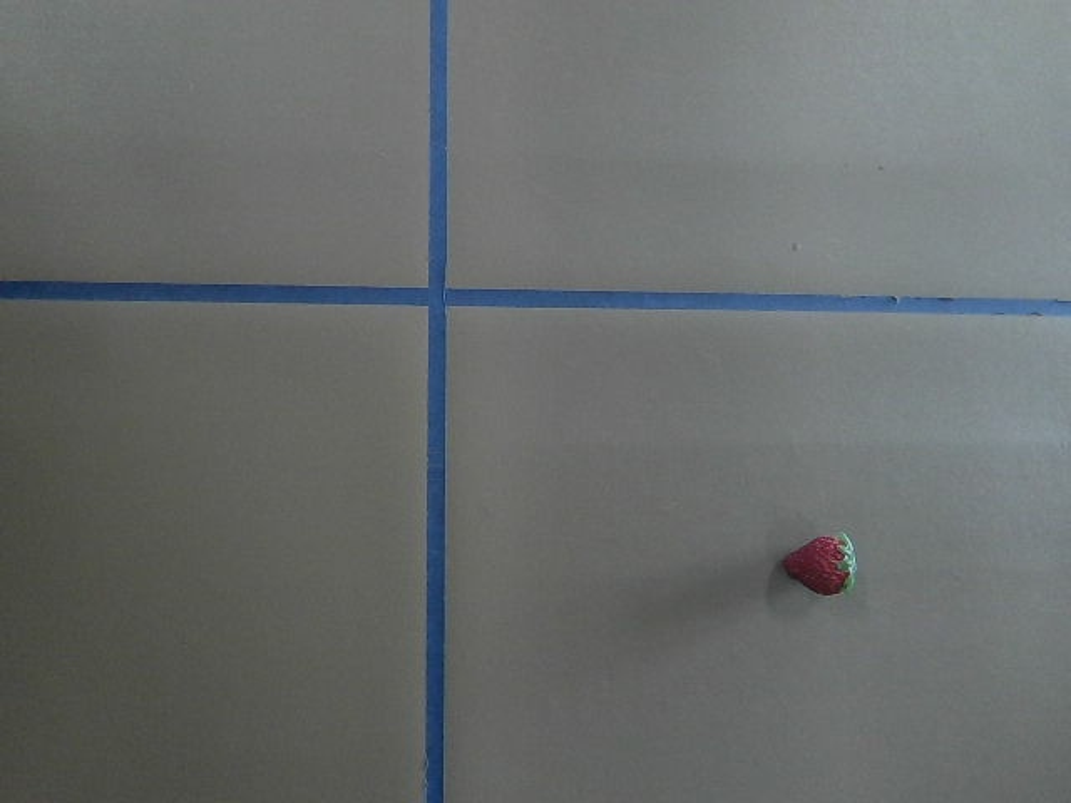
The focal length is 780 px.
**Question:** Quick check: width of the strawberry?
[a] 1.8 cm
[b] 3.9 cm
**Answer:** b

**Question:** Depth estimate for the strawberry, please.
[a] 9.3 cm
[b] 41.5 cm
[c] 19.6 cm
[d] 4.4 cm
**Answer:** b

